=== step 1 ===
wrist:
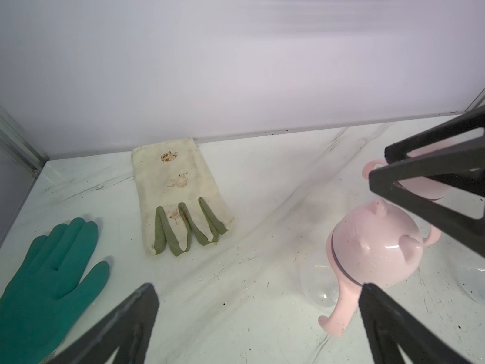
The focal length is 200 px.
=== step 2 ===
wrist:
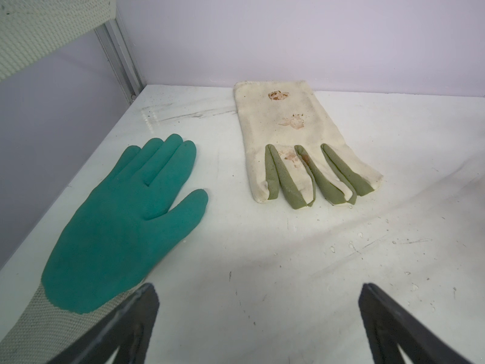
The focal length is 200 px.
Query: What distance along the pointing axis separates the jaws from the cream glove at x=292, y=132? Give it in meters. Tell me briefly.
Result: 0.216 m more.
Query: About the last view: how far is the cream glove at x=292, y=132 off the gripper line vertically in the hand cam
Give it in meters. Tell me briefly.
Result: Approximately 0.014 m up.
